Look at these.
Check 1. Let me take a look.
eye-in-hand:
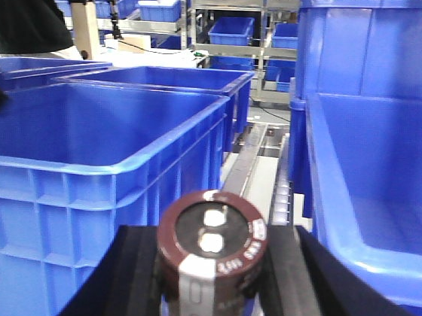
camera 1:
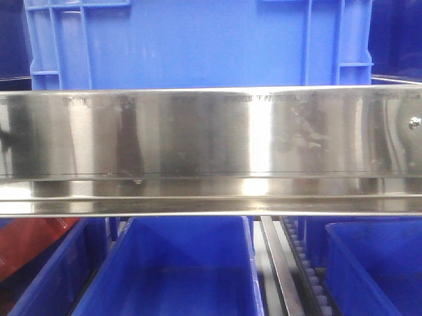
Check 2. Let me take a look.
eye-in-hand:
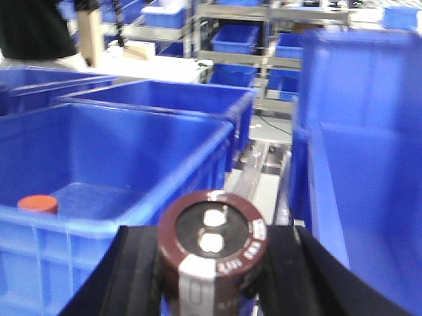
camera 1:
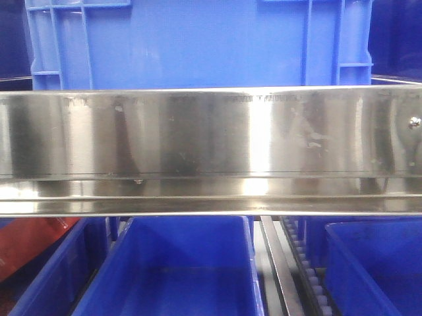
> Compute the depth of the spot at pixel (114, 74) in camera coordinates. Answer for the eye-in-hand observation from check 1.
About 947 mm from the camera.
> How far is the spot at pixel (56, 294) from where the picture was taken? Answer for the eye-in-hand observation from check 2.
Looks like 294 mm.
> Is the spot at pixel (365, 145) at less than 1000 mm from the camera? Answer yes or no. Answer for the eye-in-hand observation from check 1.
Yes.
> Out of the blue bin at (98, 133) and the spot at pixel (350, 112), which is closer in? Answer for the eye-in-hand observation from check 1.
Closer: the spot at pixel (350, 112)
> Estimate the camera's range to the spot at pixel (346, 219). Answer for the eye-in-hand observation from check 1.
Depth: 212 mm.
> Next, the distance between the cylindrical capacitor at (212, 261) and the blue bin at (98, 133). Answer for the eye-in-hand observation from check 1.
About 654 mm.
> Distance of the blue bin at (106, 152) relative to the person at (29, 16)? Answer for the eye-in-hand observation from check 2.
I get 1121 mm.
